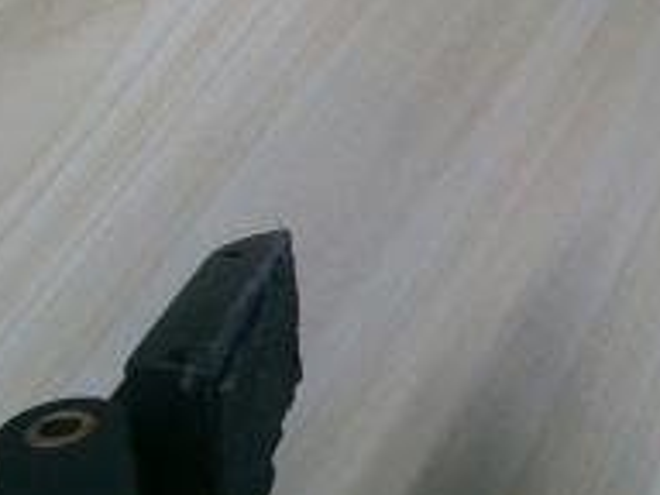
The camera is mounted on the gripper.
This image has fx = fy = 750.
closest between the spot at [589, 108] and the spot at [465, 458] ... the spot at [465, 458]
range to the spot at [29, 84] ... 7.1 in
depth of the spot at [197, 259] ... 6.3 in
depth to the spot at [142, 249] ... 6.3 in
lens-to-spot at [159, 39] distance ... 7.2 in
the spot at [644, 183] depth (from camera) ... 6.2 in
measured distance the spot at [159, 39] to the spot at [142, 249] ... 2.2 in
